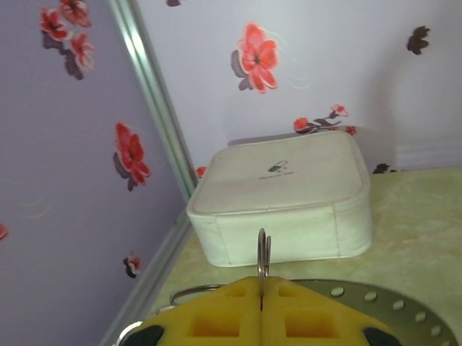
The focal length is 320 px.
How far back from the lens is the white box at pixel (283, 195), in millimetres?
~432 mm.
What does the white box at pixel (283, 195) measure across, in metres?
~0.249 m.
